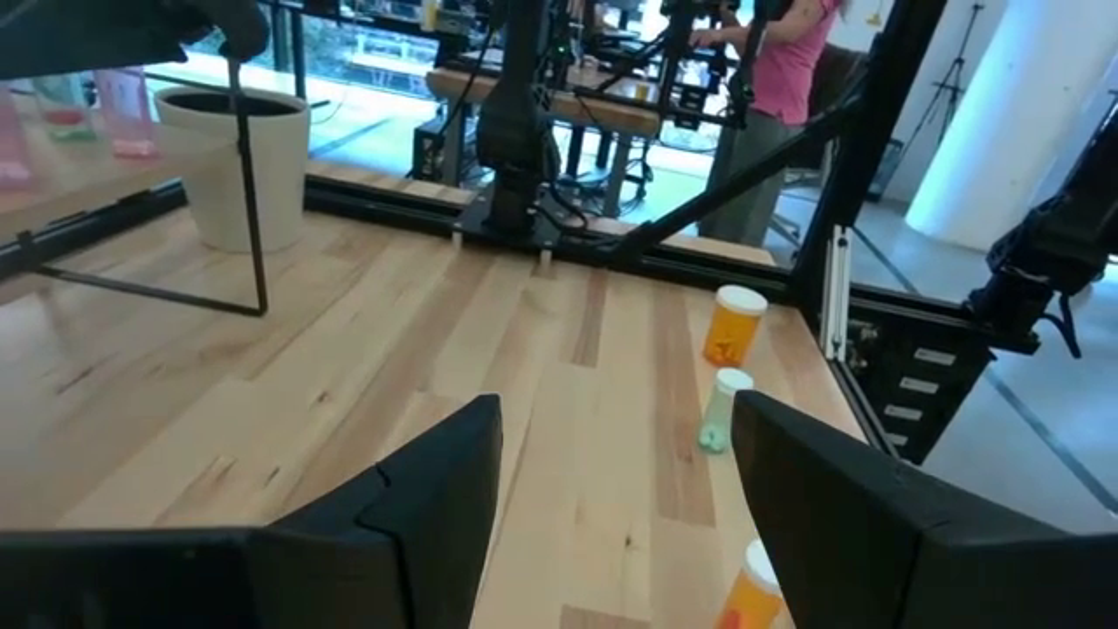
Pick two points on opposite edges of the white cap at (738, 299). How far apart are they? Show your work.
True span ≈ 4.4 cm
Edge pixels: (717, 292), (765, 308)
Span in pixels = √((765 − 717)² + (308 − 292)²) = 51 px
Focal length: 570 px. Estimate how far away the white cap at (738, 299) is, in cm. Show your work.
Depth = focal length × true span / span in pixels = 570 × 4.4 / 51 = 49.2 cm
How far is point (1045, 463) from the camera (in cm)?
202.1
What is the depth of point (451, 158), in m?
2.073
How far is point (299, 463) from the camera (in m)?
0.347
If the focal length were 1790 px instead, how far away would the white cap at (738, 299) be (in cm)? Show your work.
Depth = focal length × true span / span in pixels = 1790 × 4.4 / 51 = 154.4 cm
